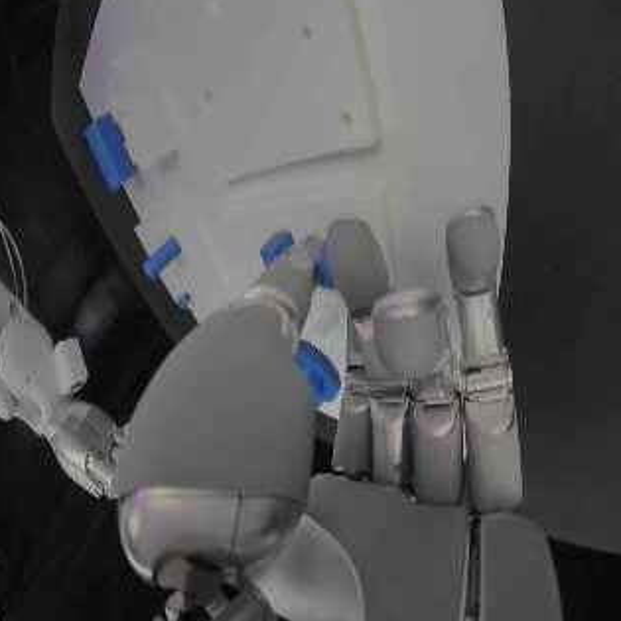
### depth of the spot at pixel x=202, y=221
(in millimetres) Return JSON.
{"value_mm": 206}

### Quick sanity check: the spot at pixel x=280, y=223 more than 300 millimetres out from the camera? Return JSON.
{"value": false}

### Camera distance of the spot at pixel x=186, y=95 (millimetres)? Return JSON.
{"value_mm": 133}

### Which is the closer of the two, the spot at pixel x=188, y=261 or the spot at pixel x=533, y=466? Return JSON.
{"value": "spot at pixel x=533, y=466"}

